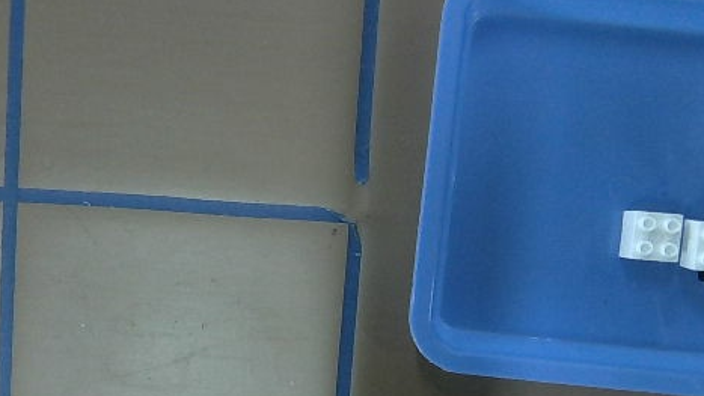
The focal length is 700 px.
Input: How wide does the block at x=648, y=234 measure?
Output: About 3.6 centimetres
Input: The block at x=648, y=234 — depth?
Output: About 45.9 centimetres
